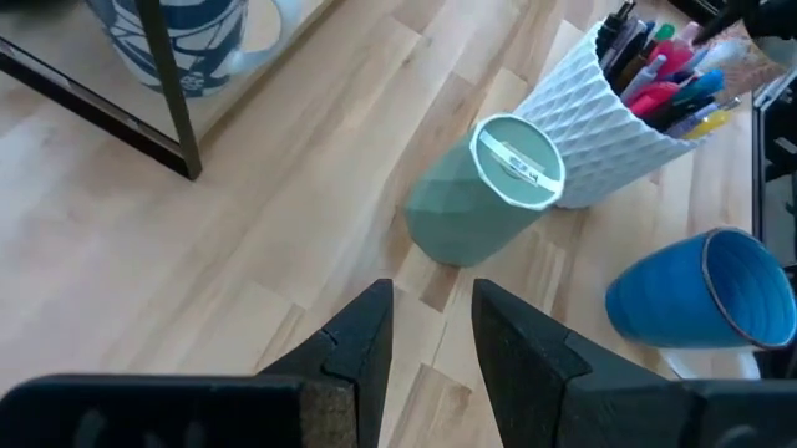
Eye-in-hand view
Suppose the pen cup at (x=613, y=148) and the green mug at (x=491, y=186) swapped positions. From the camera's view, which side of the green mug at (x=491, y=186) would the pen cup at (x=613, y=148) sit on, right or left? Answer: left
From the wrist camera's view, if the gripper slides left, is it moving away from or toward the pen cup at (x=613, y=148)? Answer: away from
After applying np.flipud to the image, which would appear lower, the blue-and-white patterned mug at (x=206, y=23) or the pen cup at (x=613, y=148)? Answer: the blue-and-white patterned mug
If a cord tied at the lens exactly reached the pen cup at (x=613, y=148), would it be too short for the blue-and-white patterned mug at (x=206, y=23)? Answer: no
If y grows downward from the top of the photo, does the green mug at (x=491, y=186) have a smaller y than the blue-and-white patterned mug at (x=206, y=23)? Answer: no
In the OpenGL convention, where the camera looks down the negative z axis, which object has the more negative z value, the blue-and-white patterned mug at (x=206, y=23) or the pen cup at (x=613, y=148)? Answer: the pen cup
